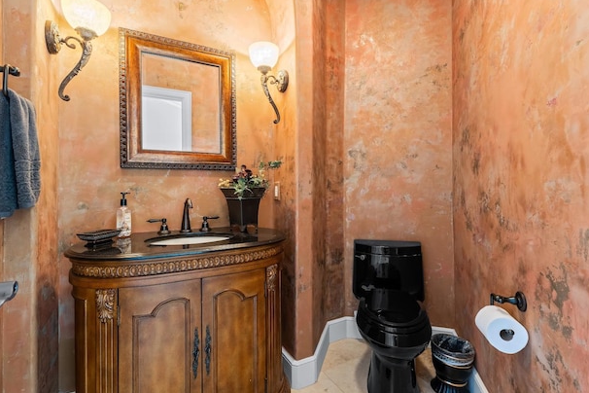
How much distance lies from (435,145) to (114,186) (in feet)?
7.57

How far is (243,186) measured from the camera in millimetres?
1722

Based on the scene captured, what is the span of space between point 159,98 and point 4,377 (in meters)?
1.54

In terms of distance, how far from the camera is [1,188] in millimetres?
965

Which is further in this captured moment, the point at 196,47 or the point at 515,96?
the point at 196,47

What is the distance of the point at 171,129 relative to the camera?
1.77 meters

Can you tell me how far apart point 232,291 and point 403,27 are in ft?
7.75

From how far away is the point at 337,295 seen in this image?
2280mm

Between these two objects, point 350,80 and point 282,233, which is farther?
point 350,80

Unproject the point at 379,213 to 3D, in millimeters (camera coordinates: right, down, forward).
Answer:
(708, 142, 2268)

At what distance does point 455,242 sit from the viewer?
212 centimetres

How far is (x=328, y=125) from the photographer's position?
2186 mm

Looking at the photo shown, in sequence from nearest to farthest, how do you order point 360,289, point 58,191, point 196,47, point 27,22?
point 27,22 → point 58,191 → point 196,47 → point 360,289

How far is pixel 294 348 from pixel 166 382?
826 mm

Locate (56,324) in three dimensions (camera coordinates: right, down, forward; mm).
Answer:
(-1280, 689, 1444)

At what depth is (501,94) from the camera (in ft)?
4.54

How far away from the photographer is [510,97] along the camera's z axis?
1.30 meters

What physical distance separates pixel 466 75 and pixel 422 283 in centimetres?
152

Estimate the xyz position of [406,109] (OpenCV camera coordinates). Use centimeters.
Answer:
(91, -71, 221)

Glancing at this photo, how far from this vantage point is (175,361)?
1.25 meters

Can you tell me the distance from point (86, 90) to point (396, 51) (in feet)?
7.25

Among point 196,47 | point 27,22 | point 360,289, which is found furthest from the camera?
point 360,289

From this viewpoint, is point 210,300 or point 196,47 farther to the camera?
point 196,47
